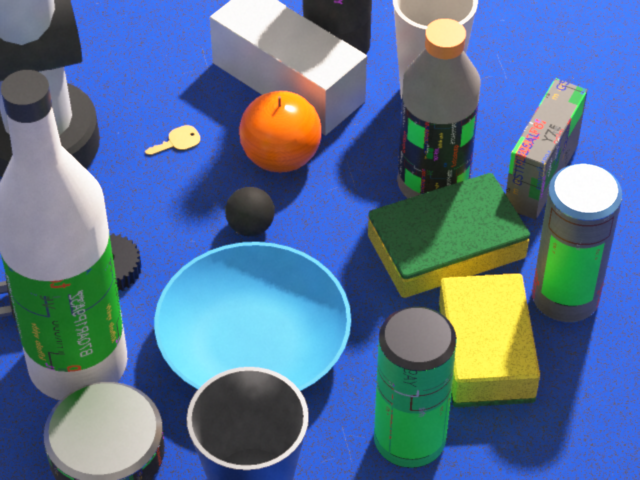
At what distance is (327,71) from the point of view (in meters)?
1.420

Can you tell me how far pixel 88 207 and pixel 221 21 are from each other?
1.176 feet

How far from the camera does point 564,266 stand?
1.274 m

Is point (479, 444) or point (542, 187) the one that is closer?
point (479, 444)

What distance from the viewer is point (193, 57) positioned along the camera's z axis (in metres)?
1.509

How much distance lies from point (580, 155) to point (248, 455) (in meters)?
0.401

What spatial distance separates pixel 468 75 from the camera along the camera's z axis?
1309 millimetres

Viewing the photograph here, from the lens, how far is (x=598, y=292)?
51.64 inches

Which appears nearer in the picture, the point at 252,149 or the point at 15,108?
the point at 15,108

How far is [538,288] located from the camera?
1319 millimetres

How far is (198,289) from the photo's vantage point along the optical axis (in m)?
1.332

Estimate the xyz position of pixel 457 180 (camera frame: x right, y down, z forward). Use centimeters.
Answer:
(11.1, -4.8, 138.4)

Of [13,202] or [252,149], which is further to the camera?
[252,149]

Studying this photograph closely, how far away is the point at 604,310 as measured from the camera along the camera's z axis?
4.391 ft

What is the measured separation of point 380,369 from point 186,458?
0.574 ft

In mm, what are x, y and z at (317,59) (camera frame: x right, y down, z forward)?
(-2, -150, 1429)

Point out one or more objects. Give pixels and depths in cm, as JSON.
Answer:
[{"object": "cup", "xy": [248, 425], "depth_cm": 123.7}]

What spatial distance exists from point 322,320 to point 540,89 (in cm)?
31.8
